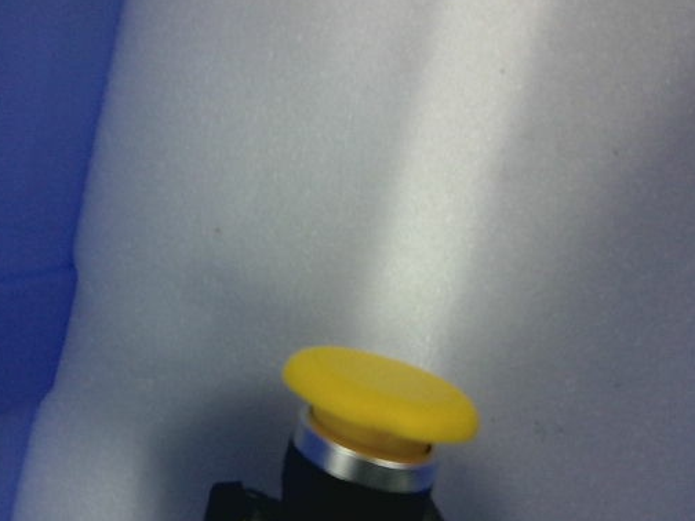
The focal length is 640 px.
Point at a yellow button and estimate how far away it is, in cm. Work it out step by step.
Position in the image: (385, 408)
Edges: (283, 374), (472, 437)
Size in the image = √((472 - 283)² + (437 - 374)²) = 199 px
Real size ≈ 4.4 cm
Depth = focal length · real size / size in the image = 640 · 4.4 / 199 = 14.2 cm
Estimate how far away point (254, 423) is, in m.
0.167
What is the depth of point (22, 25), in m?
0.120
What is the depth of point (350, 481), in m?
0.123
